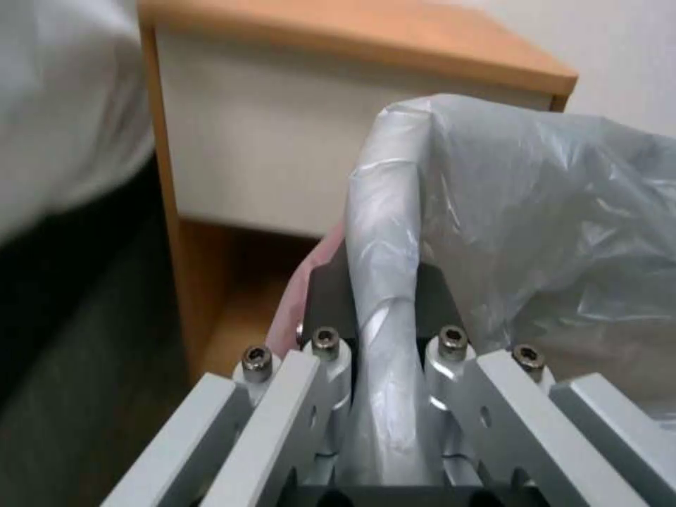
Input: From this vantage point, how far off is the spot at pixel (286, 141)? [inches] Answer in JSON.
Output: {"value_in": 13.3}
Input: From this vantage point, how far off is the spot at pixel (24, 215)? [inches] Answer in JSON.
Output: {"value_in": 10.9}
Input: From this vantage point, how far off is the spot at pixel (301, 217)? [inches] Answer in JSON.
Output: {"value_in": 14.8}
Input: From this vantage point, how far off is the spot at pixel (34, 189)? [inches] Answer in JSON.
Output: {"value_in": 11.1}
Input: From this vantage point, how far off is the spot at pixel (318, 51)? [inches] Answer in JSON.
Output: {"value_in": 11.3}
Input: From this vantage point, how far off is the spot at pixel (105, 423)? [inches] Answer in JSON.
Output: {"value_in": 20.0}
